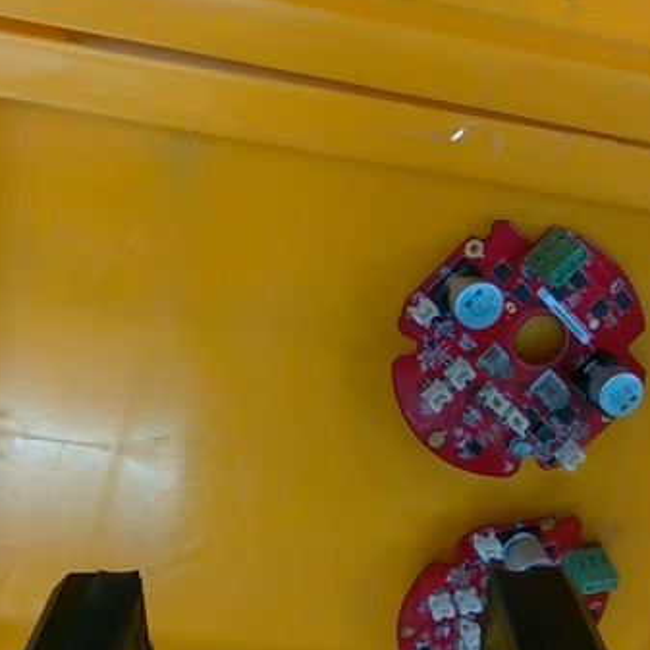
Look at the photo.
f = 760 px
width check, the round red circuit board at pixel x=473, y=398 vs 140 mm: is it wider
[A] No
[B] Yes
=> [A]
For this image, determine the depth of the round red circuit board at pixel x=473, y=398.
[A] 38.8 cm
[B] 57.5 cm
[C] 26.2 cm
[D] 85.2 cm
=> [C]
